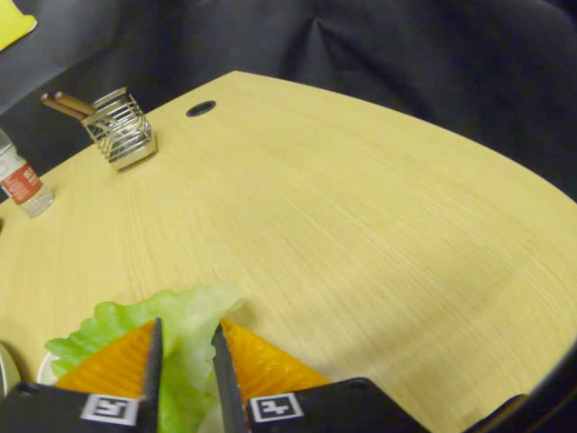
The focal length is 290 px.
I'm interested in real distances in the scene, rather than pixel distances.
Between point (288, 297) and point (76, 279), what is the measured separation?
8.23 inches

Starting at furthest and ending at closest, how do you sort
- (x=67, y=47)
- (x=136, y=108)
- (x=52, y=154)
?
(x=52, y=154) → (x=67, y=47) → (x=136, y=108)

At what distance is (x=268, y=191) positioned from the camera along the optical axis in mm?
265

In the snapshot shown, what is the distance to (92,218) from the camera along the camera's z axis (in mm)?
305

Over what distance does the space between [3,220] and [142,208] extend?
1.388 feet

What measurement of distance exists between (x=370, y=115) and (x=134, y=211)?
0.307m

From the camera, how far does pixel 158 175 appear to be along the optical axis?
0.343 m

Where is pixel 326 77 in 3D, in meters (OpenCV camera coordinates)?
(0.152, -0.488, 0.833)

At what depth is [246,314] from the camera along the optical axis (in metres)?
0.177

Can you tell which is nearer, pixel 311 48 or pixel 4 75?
pixel 4 75

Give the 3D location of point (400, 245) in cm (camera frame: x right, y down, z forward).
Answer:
(7.8, 2.3, 18.9)

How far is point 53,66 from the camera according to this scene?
0.436 meters

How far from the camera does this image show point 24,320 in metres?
0.189

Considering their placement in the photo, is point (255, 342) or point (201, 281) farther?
point (201, 281)

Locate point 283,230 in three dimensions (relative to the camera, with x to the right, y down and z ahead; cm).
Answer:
(-0.3, 1.2, 22.6)

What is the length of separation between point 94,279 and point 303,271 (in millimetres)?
190

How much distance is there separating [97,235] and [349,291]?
270 millimetres

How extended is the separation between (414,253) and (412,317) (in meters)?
0.050

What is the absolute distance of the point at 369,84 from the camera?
73.5cm

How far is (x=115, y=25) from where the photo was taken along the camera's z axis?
0.471m

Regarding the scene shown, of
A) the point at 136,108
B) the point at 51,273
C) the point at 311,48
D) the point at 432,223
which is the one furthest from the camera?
the point at 311,48

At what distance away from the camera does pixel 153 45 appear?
1.833ft

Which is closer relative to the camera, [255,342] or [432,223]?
[255,342]
